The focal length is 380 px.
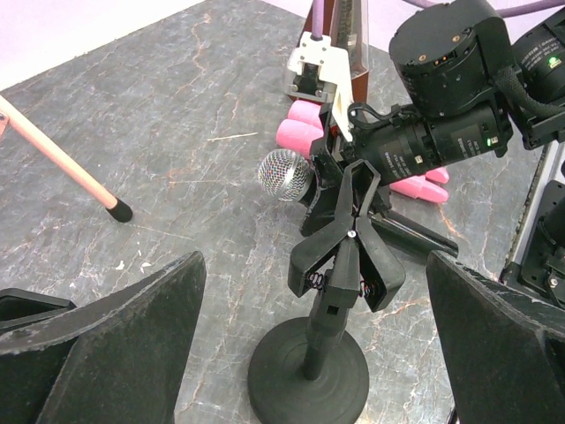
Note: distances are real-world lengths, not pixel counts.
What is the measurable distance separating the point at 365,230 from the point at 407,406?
0.790 ft

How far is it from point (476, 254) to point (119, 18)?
690 mm

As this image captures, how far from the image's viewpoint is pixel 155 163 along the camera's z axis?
0.503m

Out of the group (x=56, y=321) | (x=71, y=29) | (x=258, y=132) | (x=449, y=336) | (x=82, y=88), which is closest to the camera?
(x=56, y=321)

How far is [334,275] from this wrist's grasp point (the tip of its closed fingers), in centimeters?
1.9

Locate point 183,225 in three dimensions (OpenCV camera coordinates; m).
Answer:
(-0.111, 0.016, 0.445)

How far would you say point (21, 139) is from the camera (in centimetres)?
51.9

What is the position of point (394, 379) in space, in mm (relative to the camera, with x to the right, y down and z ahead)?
(105, 157, 347)

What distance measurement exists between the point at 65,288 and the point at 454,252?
41.0cm

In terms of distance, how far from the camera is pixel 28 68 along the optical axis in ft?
2.001

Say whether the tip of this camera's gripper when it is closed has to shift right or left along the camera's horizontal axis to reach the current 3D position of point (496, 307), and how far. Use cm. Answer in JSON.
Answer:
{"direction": "right", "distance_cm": 3.8}

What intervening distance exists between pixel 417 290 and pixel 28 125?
400 mm

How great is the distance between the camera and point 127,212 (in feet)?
1.443

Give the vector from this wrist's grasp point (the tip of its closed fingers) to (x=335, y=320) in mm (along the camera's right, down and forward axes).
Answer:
(16, 41, 62)

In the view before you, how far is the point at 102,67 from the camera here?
0.626 meters

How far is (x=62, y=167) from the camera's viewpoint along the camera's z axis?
37.9 cm

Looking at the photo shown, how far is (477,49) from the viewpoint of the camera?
227 mm

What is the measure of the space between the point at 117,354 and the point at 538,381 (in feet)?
0.291

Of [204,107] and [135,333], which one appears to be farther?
[204,107]

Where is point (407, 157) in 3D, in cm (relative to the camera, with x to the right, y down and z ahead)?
(10.2, -4.4, 30.1)

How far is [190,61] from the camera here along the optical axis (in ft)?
2.134

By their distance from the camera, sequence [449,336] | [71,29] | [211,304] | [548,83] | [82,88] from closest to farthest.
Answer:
[449,336], [548,83], [211,304], [82,88], [71,29]

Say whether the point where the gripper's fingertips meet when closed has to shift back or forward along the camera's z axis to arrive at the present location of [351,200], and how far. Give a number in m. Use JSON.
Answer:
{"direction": "forward", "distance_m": 0.038}

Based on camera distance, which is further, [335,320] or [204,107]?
[204,107]

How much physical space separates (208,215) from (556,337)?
41.4cm

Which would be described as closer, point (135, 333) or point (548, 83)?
point (135, 333)

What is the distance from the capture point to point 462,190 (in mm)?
499
